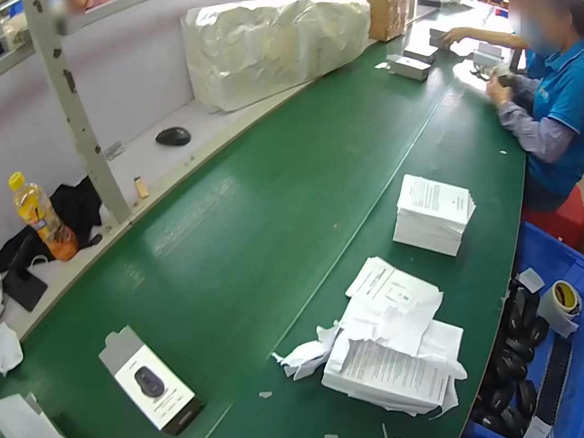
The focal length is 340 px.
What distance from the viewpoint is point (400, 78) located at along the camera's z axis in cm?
109.8

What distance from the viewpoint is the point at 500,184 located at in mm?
690

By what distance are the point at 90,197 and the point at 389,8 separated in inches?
55.59

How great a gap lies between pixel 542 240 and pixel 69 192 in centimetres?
132.9

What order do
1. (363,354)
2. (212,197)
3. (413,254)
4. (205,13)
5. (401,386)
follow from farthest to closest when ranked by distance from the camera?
(205,13)
(212,197)
(413,254)
(363,354)
(401,386)

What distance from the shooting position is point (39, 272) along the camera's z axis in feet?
1.87

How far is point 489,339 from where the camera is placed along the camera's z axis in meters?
0.44

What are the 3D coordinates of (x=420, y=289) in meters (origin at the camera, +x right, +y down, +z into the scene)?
(0.203, 0.111, 0.497)

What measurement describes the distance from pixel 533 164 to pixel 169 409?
1.15 metres

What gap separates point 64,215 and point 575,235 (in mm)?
1609

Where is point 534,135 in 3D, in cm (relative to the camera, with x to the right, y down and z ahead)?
(66.1, -23.4, 72.4)

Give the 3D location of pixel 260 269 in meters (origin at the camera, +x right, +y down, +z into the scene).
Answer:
(-0.053, 0.086, 0.571)

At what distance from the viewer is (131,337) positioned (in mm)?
432

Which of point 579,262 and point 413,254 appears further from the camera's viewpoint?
point 579,262

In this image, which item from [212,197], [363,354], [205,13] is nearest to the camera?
[363,354]

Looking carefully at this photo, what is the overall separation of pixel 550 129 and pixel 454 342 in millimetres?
706

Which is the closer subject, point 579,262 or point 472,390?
point 472,390

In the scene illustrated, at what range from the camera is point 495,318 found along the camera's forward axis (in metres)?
0.46

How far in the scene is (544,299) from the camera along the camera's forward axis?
77.1 centimetres

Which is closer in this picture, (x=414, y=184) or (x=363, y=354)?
(x=363, y=354)

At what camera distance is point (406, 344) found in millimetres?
360

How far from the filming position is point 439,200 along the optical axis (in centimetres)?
53.6

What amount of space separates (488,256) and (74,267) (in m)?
0.80
